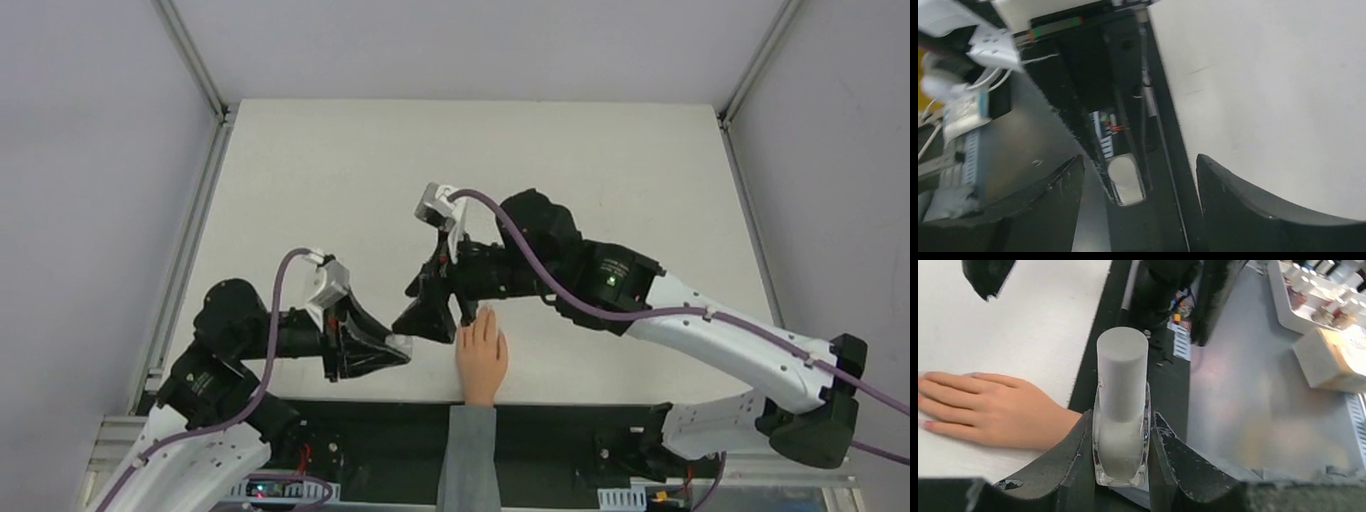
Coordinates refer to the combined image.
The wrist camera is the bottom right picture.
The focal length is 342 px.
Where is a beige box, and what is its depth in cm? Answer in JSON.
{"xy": [1342, 358], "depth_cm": 57.3}
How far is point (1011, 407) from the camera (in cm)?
36.8
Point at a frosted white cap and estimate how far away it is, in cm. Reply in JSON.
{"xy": [1122, 366], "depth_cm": 10.1}
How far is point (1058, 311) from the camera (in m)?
0.512
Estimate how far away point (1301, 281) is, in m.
0.708
